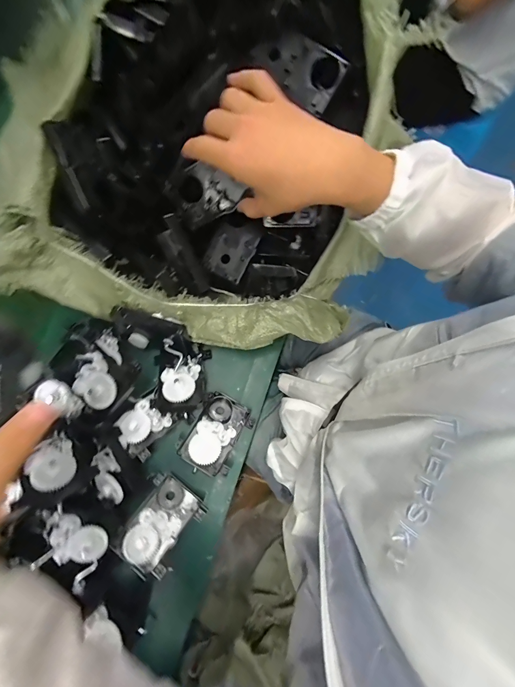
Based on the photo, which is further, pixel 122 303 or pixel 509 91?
pixel 509 91

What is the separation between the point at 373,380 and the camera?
37.2cm

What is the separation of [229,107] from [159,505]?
1.514 feet

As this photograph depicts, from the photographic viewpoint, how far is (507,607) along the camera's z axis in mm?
157

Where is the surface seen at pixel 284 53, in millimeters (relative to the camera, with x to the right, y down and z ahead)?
(29, -314, 334)

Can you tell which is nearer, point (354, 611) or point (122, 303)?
point (354, 611)

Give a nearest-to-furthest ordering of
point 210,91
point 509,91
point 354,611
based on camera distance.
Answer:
point 354,611, point 210,91, point 509,91

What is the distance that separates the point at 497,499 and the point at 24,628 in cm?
27.5

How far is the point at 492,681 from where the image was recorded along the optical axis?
156 millimetres

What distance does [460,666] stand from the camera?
17.1 centimetres

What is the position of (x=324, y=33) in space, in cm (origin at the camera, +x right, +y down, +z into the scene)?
(7.0, -32.6, 32.4)

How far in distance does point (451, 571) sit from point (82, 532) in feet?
1.185

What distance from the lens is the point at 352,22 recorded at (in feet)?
1.118

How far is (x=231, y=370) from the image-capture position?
0.462 m

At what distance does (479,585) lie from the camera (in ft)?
0.562

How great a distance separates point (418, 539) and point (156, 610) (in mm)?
369

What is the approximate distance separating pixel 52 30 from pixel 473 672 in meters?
0.675

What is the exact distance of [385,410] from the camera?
0.990ft

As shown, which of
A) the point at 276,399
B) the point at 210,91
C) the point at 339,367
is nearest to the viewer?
the point at 210,91

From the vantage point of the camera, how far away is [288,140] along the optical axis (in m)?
0.267

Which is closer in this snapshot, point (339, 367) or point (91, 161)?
point (91, 161)

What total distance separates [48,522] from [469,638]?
1.301ft

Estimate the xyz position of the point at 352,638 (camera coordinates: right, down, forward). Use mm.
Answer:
(71, 220, 230)
